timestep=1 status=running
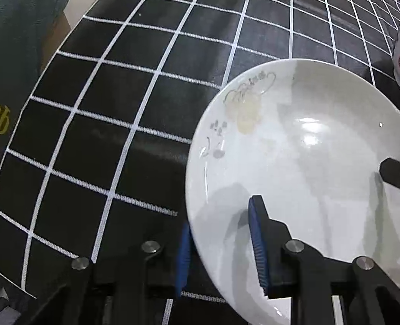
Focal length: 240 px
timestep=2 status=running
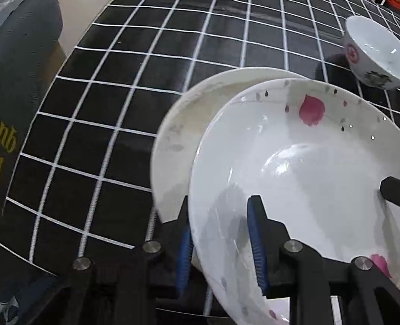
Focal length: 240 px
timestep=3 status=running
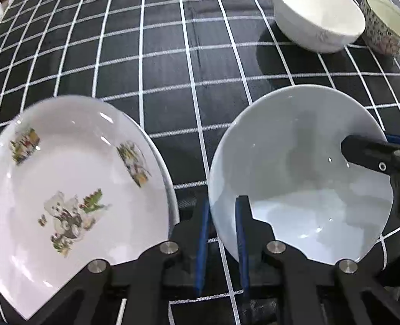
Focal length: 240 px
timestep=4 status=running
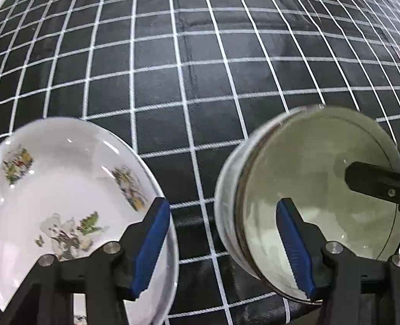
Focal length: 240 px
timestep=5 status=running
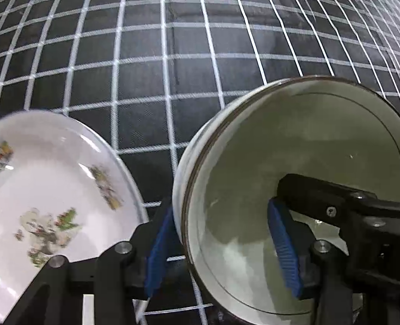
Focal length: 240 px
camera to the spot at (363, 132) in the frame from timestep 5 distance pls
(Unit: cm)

9.4

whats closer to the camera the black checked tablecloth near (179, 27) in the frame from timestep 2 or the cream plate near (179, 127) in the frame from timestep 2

cream plate

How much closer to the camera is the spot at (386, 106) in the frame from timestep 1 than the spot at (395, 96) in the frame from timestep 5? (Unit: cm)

13.1

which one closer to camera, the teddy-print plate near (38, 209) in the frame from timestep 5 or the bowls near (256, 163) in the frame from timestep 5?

bowls

